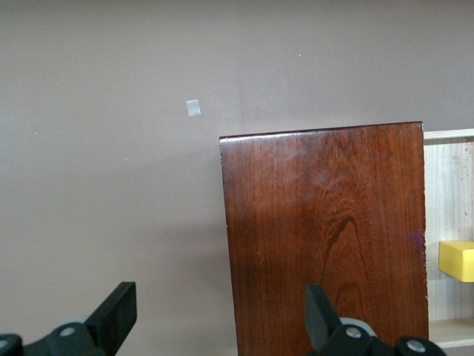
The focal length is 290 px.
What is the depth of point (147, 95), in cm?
55.7
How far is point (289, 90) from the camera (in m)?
0.558
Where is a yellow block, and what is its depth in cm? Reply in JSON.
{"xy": [456, 254], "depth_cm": 43.2}
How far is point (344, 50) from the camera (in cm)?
55.3
